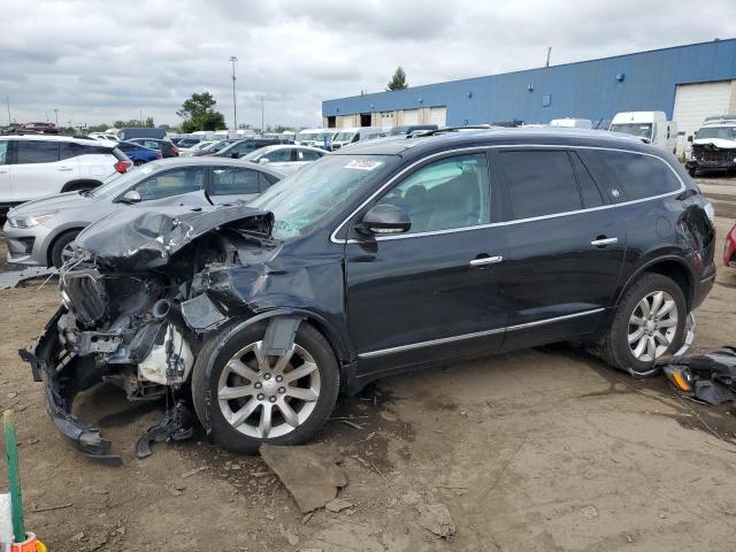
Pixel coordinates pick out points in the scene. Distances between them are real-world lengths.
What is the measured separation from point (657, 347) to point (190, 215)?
12.0 ft

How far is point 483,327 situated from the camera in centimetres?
404

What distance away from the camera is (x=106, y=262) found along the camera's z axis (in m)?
3.63

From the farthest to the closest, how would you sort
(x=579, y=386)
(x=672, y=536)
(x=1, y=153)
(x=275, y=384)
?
(x=1, y=153) > (x=579, y=386) > (x=275, y=384) > (x=672, y=536)

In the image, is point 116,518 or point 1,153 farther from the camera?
point 1,153

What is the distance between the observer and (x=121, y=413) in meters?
3.96

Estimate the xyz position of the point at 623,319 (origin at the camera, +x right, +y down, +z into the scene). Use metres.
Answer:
(1.94, 0.33, 4.57)

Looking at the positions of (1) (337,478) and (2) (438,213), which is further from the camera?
(2) (438,213)

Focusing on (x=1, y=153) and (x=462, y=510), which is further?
(x=1, y=153)

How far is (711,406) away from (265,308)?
126 inches

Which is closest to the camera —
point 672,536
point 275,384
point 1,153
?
point 672,536

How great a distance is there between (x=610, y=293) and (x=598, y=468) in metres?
1.53

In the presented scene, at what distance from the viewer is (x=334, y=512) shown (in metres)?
2.99

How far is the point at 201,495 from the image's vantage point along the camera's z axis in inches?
123

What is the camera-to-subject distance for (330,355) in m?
3.54

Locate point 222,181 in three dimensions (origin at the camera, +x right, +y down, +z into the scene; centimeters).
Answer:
(-194, -126, 802)

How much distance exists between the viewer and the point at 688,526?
2896 millimetres

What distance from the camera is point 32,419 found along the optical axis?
12.8 ft

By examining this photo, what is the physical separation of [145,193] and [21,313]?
2107mm

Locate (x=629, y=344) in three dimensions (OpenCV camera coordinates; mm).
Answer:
(2015, 527, 4645)

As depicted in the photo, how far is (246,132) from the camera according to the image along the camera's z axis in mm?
56656

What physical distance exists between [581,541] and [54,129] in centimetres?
4042

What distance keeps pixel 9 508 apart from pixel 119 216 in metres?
2.43
